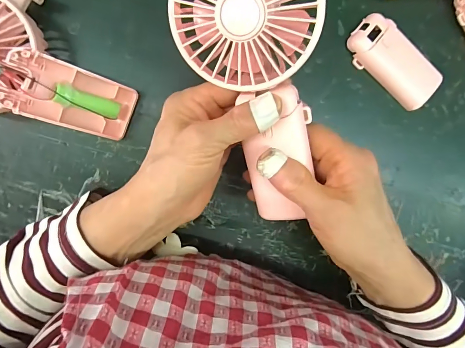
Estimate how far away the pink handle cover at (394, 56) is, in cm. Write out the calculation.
Edge pixels: (355, 28), (433, 94)
Actual span ≈ 9.5 cm
Span in the image = √((433 − 355)² + (94 − 28)²) = 102 px
Focal length ≈ 330 px
Depth = focal length × actual span ÷ span in the image = 330 × 9.5 ÷ 102 = 30.7 cm
